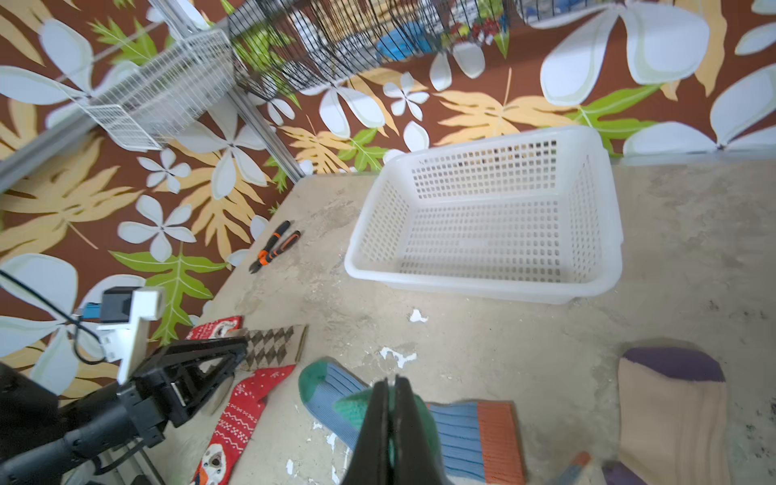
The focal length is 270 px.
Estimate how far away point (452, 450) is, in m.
0.325
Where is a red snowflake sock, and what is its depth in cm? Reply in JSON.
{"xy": [246, 405], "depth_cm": 47.0}
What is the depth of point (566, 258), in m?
0.395
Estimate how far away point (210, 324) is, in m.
0.627
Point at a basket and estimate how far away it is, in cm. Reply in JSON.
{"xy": [491, 218], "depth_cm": 48.9}
